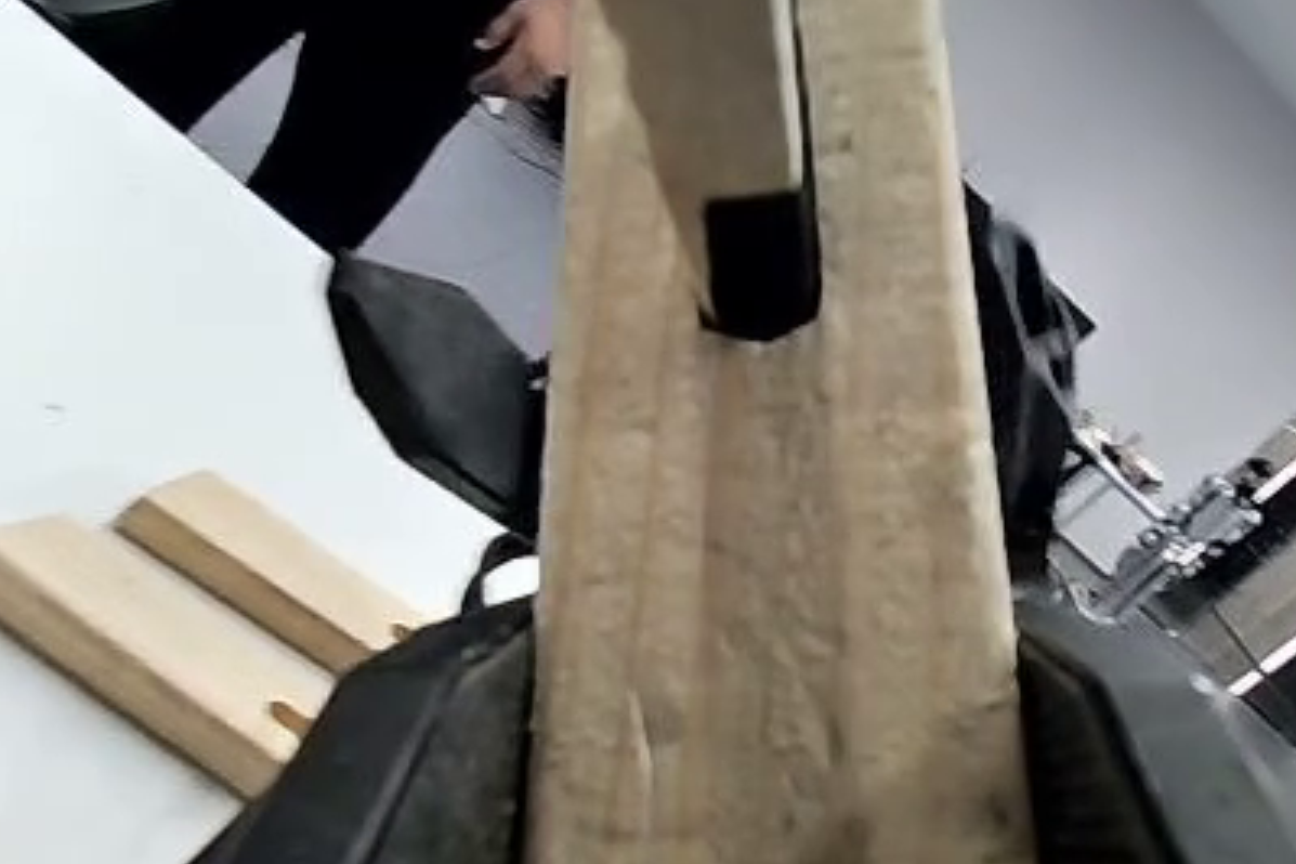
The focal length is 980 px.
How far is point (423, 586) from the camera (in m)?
0.46
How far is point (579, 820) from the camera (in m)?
0.08
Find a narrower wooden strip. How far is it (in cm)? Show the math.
Position in the image: (66, 586)
Edge pixels: (94, 692), (172, 576)
Apparent size = sqrt((172 - 94)**2 + (692 - 576)**2) = 140 px
Real size ~ 4.5 cm
Distance from the camera = focal length * real size / apparent size = 980 * 4.5 / 140 = 31.5 cm
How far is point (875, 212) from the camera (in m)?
0.09
